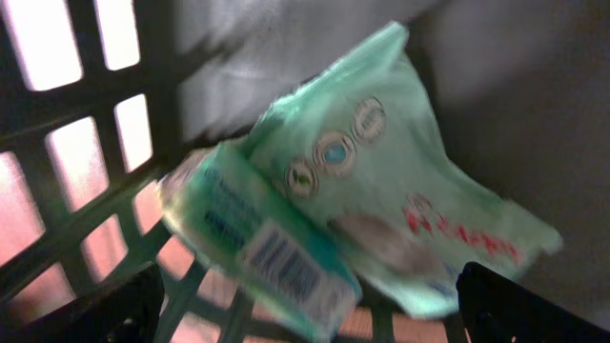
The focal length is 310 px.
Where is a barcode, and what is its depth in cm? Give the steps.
Location: (276, 258)
Edge pixels: (269, 282), (299, 246)
Span in pixels = sqrt((299 - 269)**2 + (282 - 246)**2) = 47 px
Real span ~ 1.4 cm
Distance = focal length * real span / span in pixels = 310 * 1.4 / 47 = 9.2 cm
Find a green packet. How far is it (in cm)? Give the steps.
Location: (251, 237)
Edge pixels: (230, 276), (293, 209)
Span in pixels = sqrt((293 - 230)**2 + (276 - 209)**2) = 92 px
Real span ~ 2.9 cm
Distance = focal length * real span / span in pixels = 310 * 2.9 / 92 = 9.8 cm
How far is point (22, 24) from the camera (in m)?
0.06
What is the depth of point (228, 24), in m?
0.11
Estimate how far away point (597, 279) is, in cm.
14.8
